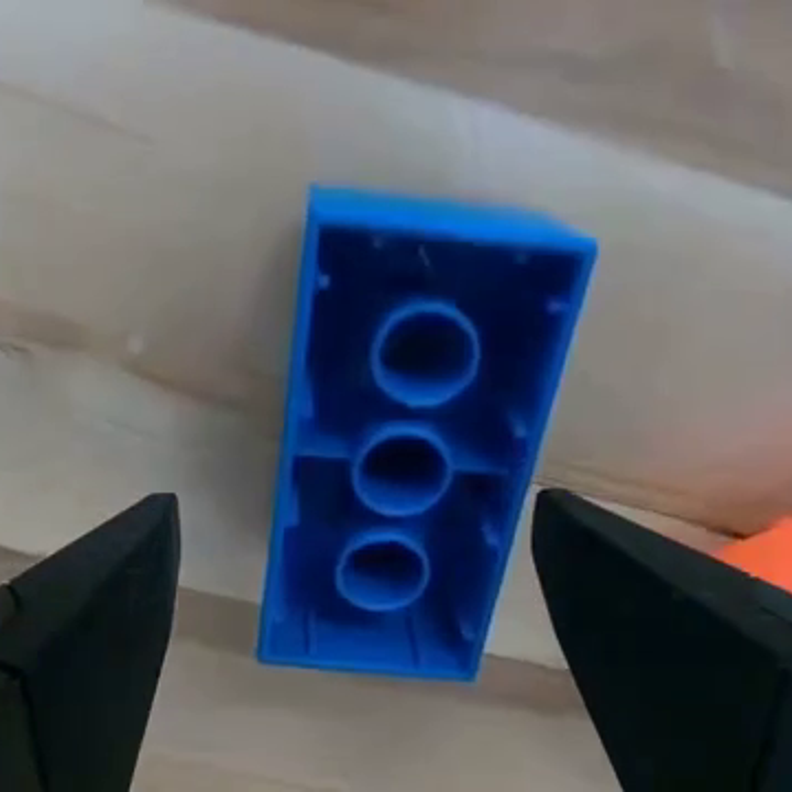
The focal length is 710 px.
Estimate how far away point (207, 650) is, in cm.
13.4
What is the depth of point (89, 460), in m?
0.12
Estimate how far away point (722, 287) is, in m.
0.11
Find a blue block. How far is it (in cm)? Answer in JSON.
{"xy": [443, 284], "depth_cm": 9.0}
